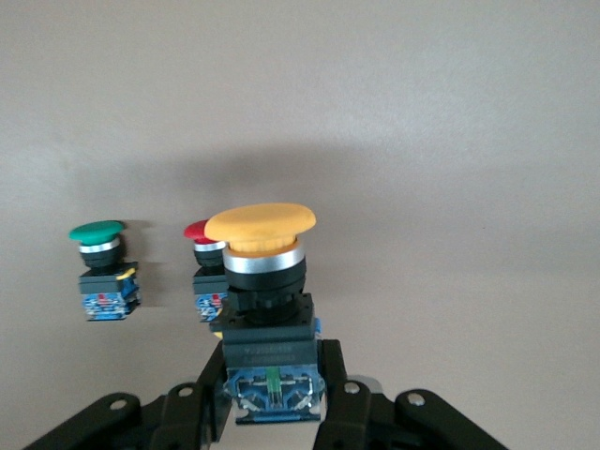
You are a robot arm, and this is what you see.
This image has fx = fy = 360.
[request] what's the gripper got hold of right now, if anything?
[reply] a yellow mushroom-head push button
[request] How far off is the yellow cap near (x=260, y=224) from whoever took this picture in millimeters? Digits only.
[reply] 124
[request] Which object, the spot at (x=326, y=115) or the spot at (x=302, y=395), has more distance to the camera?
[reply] spot at (x=326, y=115)
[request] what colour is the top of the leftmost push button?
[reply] The top of the leftmost button is green.
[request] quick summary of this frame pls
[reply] A black two-finger gripper has a yellow mushroom push button between its jaws, with a green one and a red one behind it on a plain grey surface.
